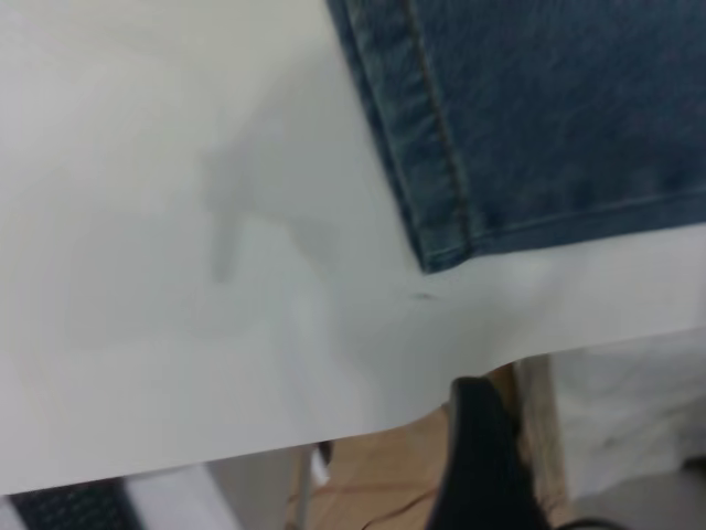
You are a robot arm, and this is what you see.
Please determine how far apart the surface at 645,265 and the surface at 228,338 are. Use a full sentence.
The distance of the surface at 645,265 from the surface at 228,338 is about 14.1 cm.

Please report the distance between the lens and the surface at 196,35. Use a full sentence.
The camera's distance to the surface at 196,35 comes out to 19.8 cm.

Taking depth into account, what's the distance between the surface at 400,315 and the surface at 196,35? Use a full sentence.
The estimated distance from the surface at 196,35 to the surface at 400,315 is 10.8 cm.

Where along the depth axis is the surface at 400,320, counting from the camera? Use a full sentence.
The distance between the lens and the surface at 400,320 is 23.0 cm.

